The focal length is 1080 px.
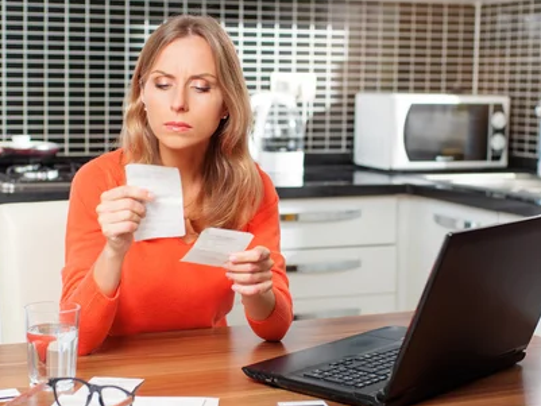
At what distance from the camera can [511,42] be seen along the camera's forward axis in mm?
4178

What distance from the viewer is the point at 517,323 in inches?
64.7

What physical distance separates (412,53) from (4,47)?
1.61 meters

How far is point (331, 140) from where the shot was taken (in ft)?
13.9

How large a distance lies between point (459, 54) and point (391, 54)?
30 centimetres

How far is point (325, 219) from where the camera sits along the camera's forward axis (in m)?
3.52

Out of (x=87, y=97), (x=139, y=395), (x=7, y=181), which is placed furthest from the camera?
(x=87, y=97)

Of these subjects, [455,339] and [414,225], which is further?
[414,225]

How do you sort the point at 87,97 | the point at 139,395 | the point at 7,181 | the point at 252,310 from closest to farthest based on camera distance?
the point at 139,395 → the point at 252,310 → the point at 7,181 → the point at 87,97

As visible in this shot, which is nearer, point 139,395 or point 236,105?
point 139,395

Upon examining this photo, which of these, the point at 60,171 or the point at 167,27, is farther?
the point at 60,171

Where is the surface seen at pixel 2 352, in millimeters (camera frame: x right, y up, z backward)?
(-426, -238, -1706)

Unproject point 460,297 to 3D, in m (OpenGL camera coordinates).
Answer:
(0.25, -0.12, -1.43)

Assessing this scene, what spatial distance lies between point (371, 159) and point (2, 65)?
1.38 meters

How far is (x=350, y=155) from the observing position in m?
4.28

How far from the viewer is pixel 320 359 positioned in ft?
5.46

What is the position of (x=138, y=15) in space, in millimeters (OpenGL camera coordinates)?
(-479, 679, -3891)

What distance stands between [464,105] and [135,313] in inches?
90.6

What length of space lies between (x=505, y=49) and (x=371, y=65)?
523mm

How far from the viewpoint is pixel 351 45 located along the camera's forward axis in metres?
4.23

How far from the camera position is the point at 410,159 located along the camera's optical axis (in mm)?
3878

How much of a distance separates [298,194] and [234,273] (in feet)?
5.77

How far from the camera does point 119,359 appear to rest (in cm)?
168
